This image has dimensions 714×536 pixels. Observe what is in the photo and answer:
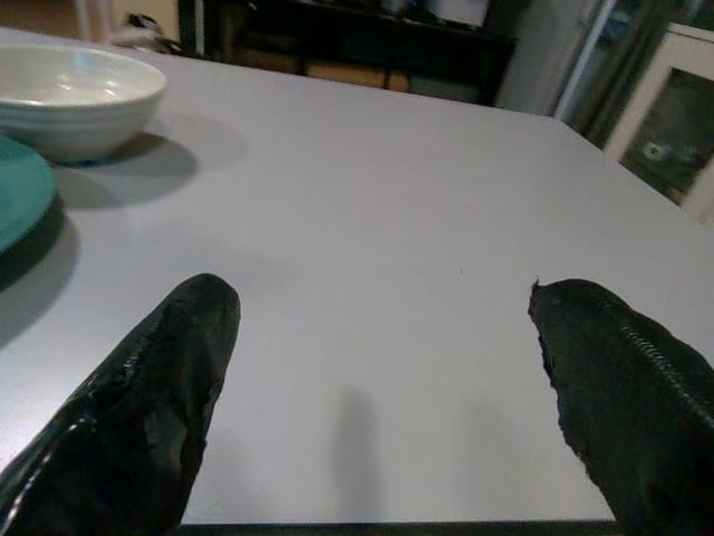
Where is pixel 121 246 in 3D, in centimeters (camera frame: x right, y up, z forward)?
(-14.6, 1.1, 28.1)

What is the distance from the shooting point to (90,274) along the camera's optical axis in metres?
0.257

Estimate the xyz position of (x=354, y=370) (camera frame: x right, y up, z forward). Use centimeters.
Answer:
(-0.1, -5.6, 23.7)

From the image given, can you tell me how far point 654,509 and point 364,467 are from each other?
0.478 ft

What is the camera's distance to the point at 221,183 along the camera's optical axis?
0.369m

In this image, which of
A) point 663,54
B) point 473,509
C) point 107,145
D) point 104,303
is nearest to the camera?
point 473,509

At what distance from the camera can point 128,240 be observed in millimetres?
287

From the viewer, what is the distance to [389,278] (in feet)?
1.013

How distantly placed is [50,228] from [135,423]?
10.77 inches

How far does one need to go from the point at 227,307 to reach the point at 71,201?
278 millimetres

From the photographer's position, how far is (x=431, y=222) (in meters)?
0.383

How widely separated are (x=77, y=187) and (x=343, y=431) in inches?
10.35

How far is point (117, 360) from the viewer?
6.6 centimetres

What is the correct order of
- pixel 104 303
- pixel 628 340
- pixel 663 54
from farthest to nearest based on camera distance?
pixel 663 54 > pixel 104 303 > pixel 628 340

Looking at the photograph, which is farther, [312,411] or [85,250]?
[85,250]

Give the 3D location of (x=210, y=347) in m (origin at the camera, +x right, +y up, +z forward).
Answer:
(-0.027, -0.016, 0.084)

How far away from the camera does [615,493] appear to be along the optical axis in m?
0.074

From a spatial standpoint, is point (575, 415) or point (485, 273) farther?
point (485, 273)

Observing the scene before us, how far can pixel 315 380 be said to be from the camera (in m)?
0.227

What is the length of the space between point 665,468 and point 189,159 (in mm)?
398

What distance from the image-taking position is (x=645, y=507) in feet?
0.220

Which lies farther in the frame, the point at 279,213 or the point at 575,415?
the point at 279,213
